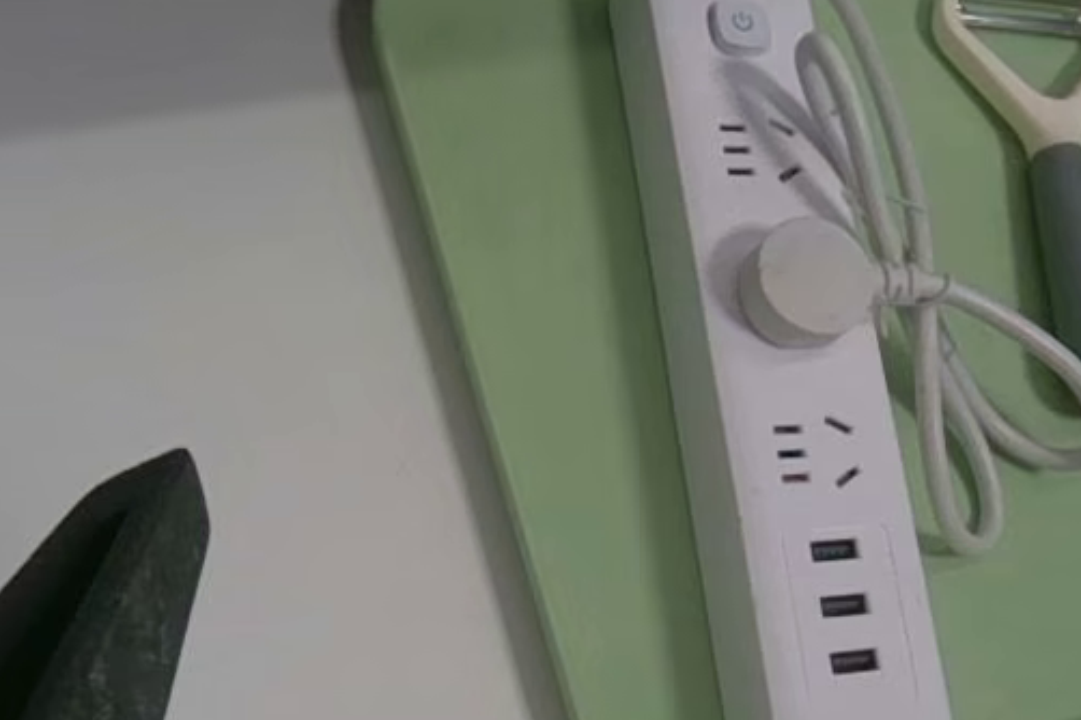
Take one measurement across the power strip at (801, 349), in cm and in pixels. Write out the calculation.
True size ≈ 5.4 cm
Endpoints: (669, 371), (875, 337)
Size in pixels = √((875 - 669)² + (371 - 337)²) = 209 px
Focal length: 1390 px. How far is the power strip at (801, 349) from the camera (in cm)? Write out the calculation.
Depth = focal length × true size / size in pixels = 1390 × 5.4 / 209 = 35.9 cm
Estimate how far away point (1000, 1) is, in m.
0.44
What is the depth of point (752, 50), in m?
0.37
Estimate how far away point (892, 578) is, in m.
0.35
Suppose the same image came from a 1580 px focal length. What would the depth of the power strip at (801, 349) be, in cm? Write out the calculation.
Depth = focal length × true size / size in pixels = 1580 × 5.4 / 209 = 40.8 cm
